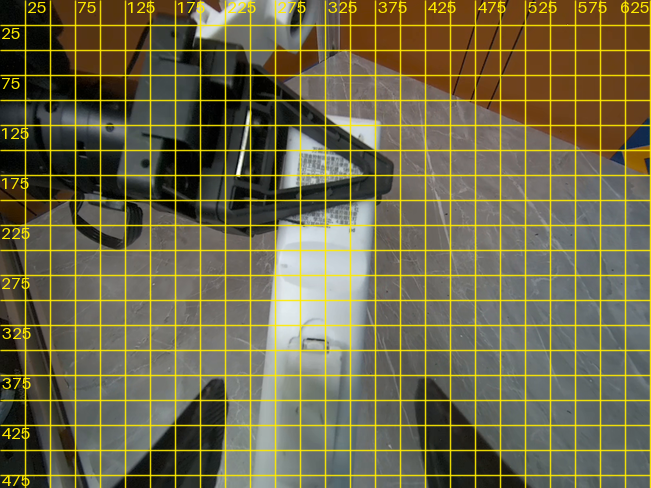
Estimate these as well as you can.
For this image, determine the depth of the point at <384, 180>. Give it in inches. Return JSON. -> {"estimate_in": 5.3}
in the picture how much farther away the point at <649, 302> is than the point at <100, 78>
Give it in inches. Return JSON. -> {"estimate_in": 6.8}
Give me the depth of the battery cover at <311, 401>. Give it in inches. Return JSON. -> {"estimate_in": 5.0}
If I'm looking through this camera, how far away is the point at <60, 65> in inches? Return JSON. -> {"estimate_in": 4.6}
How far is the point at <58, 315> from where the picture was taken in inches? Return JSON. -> {"estimate_in": 12.9}
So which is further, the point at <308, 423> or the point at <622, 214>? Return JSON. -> {"estimate": "point at <622, 214>"}
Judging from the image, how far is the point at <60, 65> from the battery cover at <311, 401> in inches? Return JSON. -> {"estimate_in": 7.0}
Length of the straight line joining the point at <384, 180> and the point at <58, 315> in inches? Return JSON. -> {"estimate_in": 16.2}
